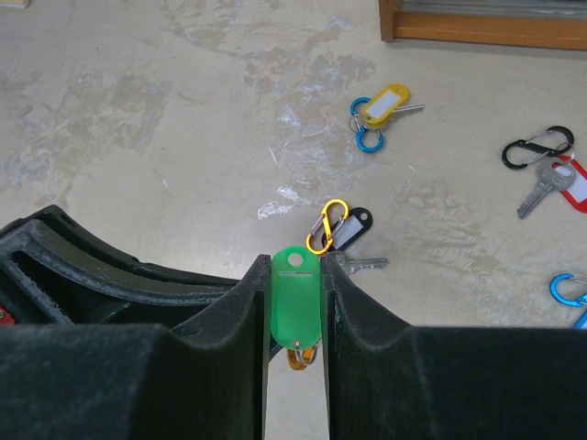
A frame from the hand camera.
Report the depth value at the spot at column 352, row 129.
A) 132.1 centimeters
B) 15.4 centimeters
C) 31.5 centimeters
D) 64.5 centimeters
C) 31.5 centimeters
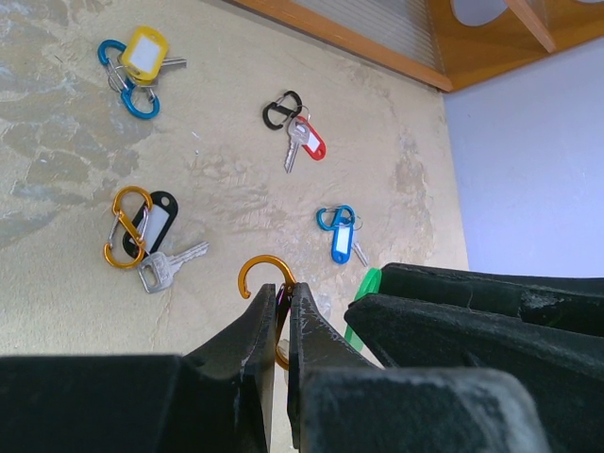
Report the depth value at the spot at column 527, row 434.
3.0 centimeters
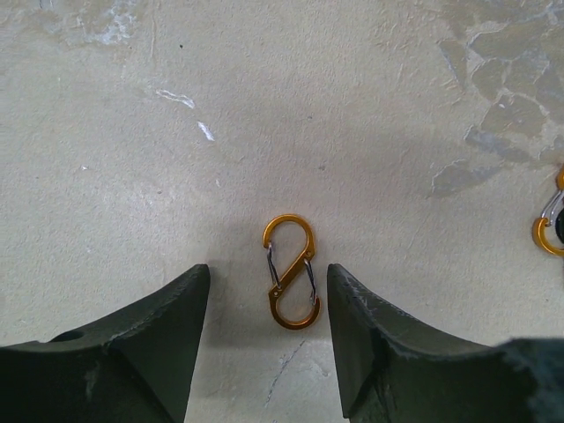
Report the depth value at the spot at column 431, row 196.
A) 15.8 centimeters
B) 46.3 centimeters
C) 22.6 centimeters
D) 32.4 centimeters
A) 15.8 centimeters
